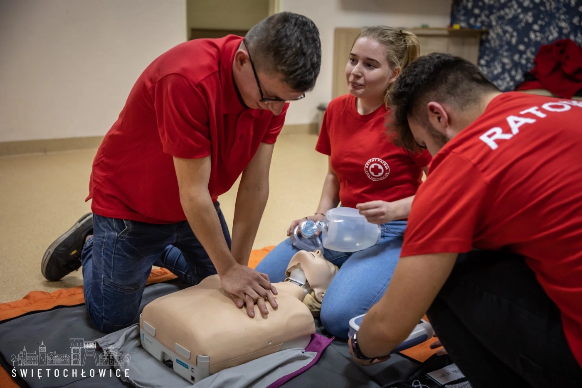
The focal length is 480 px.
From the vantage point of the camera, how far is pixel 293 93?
1.24 m

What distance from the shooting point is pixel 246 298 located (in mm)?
1381

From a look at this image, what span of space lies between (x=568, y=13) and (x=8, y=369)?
5.65 meters

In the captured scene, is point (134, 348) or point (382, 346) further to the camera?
point (134, 348)

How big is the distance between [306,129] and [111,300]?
427 cm

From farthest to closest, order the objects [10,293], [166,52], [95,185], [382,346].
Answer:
[10,293] → [95,185] → [166,52] → [382,346]

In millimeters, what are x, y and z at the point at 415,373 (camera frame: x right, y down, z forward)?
(358, 514, 1378)

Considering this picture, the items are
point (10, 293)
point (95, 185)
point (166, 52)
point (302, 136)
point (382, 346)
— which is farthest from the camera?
point (302, 136)

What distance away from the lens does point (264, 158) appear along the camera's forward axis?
1.64m

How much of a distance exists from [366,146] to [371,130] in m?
0.07

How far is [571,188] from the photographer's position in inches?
36.7

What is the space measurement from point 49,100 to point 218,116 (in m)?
3.51

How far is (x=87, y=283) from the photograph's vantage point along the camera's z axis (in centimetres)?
173

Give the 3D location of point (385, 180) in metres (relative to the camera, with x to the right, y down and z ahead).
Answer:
(0.35, -0.05, 1.76)

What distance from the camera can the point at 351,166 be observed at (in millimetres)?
1818

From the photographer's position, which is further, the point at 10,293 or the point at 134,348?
the point at 10,293

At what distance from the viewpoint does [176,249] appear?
2014 millimetres

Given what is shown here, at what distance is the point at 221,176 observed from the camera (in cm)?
156

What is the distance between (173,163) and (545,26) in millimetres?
5226

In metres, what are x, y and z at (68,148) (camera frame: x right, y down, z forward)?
(-2.06, -0.42, 4.45)

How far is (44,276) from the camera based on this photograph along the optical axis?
2.06m

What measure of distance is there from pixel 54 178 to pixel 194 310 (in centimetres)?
274
